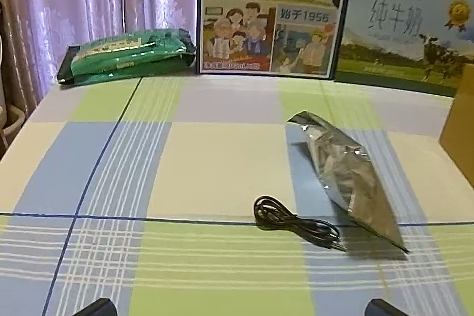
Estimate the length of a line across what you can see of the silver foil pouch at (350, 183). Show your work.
Actual span ≈ 5.2 cm
Edges: (327, 195), (376, 171)
Apparent span = √((376 − 327)² + (195 − 171)²) = 55 px
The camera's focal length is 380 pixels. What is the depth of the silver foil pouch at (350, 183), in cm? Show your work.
Depth = focal length × actual span ÷ apparent span = 380 × 5.2 ÷ 55 = 35.9 cm
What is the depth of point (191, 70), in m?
0.59
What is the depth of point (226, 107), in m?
0.51
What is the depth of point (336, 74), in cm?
59.0
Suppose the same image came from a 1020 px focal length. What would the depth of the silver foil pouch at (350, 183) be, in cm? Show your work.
Depth = focal length × actual span ÷ apparent span = 1020 × 5.2 ÷ 55 = 96.4 cm
